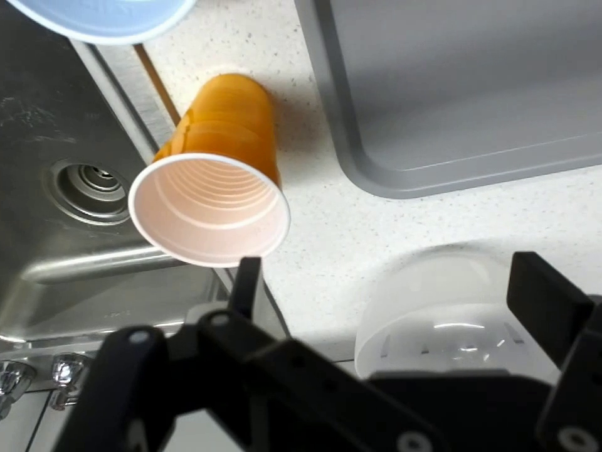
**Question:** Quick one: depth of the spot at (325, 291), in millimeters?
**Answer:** 516 millimetres

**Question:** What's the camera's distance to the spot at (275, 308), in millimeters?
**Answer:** 543 millimetres

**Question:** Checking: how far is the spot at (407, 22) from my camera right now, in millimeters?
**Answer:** 296 millimetres

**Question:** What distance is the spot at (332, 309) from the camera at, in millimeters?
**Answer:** 543 millimetres

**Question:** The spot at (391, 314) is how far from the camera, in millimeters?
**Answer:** 420 millimetres

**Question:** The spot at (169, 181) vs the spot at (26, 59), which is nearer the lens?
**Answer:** the spot at (169, 181)

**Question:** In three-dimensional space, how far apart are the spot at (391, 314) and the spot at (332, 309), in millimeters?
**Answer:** 133 millimetres

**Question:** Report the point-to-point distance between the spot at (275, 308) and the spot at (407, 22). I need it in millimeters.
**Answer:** 351 millimetres

